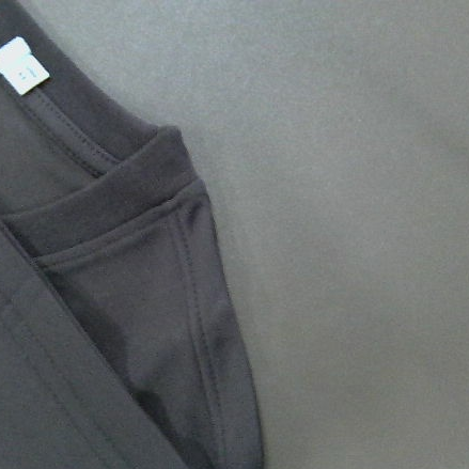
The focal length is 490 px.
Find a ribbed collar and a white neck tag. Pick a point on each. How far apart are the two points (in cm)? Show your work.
Ribbed collar: at (119, 192), depth ≈ 16.3 cm
White neck tag: at (22, 66), depth ≈ 17.0 cm
Offset in the image plane ≈ 5.6 cm
Depth offset = 17.0 − 16.3 = 0.7 cm
Total distance = √(offset in the image plane² + depth offset²) = √(5.6² + 0.7²) = 5.6 cm
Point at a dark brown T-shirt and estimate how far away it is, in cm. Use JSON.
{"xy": [172, 322], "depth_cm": 16.0}
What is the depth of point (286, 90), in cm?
15.9
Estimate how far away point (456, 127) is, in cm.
15.2
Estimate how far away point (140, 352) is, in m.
0.16
